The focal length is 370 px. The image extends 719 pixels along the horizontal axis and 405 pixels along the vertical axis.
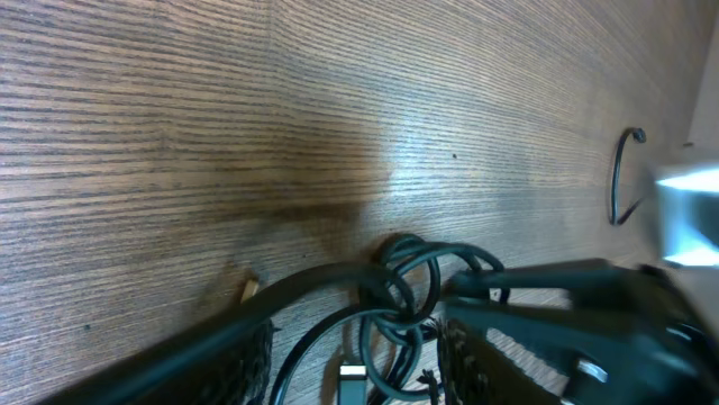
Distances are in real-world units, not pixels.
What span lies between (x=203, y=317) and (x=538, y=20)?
28.1cm

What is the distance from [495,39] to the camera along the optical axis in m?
0.226

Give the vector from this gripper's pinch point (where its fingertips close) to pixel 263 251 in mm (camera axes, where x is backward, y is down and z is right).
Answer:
(-52, -14, -38)

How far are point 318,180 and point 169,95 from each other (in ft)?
0.215

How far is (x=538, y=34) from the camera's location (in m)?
0.260

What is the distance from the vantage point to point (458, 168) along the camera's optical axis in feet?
0.738

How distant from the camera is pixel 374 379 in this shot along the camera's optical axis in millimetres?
194

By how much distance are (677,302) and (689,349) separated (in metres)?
0.030

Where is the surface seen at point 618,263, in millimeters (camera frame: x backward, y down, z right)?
(-538, 90, 384)

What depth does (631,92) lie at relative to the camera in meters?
0.429

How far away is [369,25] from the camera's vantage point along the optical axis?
0.161 m

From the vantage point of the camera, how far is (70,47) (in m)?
0.097

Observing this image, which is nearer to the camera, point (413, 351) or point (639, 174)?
point (413, 351)

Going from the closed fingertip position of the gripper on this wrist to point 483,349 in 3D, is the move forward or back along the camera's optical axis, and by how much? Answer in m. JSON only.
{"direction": "back", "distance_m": 0.023}

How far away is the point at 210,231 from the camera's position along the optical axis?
131 mm

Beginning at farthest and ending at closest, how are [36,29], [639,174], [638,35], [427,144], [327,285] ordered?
[639,174], [638,35], [427,144], [327,285], [36,29]

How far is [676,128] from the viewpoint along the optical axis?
2.078ft

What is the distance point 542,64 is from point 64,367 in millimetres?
318

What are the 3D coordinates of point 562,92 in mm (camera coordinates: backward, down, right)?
(-304, -93, 169)

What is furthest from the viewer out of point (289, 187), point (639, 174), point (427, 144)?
point (639, 174)

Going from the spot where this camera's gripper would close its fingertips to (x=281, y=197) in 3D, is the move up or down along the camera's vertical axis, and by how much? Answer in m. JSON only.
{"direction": "up", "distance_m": 0.036}

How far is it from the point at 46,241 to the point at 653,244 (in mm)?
873

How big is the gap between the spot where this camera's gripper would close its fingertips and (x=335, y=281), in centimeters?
7.7

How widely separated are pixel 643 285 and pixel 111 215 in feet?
0.712

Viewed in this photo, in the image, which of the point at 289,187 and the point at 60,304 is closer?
the point at 60,304

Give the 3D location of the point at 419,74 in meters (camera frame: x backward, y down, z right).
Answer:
(-0.187, -0.066, 0.030)
